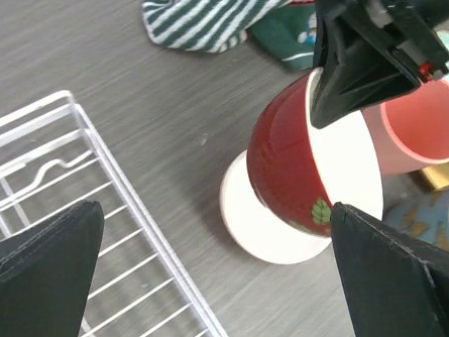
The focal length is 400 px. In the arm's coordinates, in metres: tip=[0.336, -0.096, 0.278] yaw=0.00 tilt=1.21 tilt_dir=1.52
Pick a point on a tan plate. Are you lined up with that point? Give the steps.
Tan plate: pixel (440, 176)
Going straight down, the gripper lands at: (183, 266)
Error right in the picture ≈ 0.290 m
Error up in the picture ≈ 0.099 m
Picture right, in the arm's axes = (cos(yaw), sin(yaw)) = (cos(0.00), sin(0.00)) = (1.000, 0.000)
Picture up, in the arm's axes = (-sin(yaw), cos(yaw)) = (0.000, 1.000)
Move = error right × picture right + error up × picture up = 0.290 × (1.000, 0.000) + 0.099 × (0.000, 1.000) = (0.290, 0.099) m
New position = tip + move = (0.336, -0.096) + (0.290, 0.099) = (0.626, 0.003) m
Length of the move = √(0.290² + 0.099²) = 0.306 m
Lined up (within 0.02 m)? 0.306 ≥ 0.02, so no
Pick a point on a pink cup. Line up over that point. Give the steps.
Pink cup: pixel (420, 129)
Going straight down, the gripper lands at: (183, 266)
Error right in the picture ≈ 0.226 m
Error up in the picture ≈ 0.125 m
Picture right, in the arm's axes = (cos(yaw), sin(yaw)) = (cos(0.00), sin(0.00)) = (1.000, 0.000)
Picture up, in the arm's axes = (-sin(yaw), cos(yaw)) = (0.000, 1.000)
Move = error right × picture right + error up × picture up = 0.226 × (1.000, 0.000) + 0.125 × (0.000, 1.000) = (0.226, 0.125) m
New position = tip + move = (0.336, -0.096) + (0.226, 0.125) = (0.562, 0.029) m
Length of the move = √(0.226² + 0.125²) = 0.258 m
Lined up to begin with (within 0.02 m)? 0.258 ≥ 0.02, so no
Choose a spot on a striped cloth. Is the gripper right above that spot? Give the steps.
Striped cloth: pixel (202, 4)
Going straight down, the gripper lands at: (183, 266)
Error right in the picture ≈ 0.011 m
Error up in the picture ≈ 0.275 m
Picture right, in the arm's axes = (cos(yaw), sin(yaw)) = (cos(0.00), sin(0.00)) = (1.000, 0.000)
Picture up, in the arm's axes = (-sin(yaw), cos(yaw)) = (0.000, 1.000)
Move = error right × picture right + error up × picture up = 0.011 × (1.000, 0.000) + 0.275 × (0.000, 1.000) = (0.011, 0.275) m
New position = tip + move = (0.336, -0.096) + (0.011, 0.275) = (0.347, 0.179) m
Length of the move = √(0.011² + 0.275²) = 0.275 m
Lined up (within 0.02 m)? 0.275 ≥ 0.02, so no
